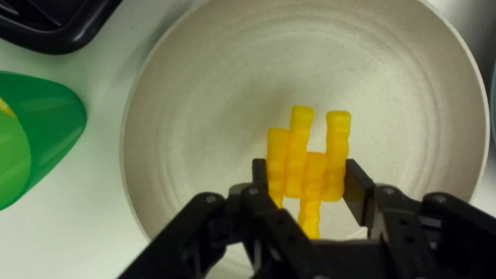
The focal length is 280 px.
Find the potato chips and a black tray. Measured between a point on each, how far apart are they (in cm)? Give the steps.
Potato chips: at (298, 162), depth ≈ 15.9 cm
Black tray: at (64, 40), depth ≈ 17.6 cm
Offset in the image plane ≈ 16.0 cm
Depth offset = 17.6 − 15.9 = 1.7 cm
Distance = √(offset in the image plane² + depth offset²) = √(16.0² + 1.7²) = 16.1 cm
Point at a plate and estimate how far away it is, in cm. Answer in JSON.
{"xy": [217, 97], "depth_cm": 20.9}
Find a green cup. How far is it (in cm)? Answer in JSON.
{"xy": [56, 116], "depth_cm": 16.6}
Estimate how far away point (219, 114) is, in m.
0.213
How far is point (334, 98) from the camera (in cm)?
21.1
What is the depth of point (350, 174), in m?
0.151
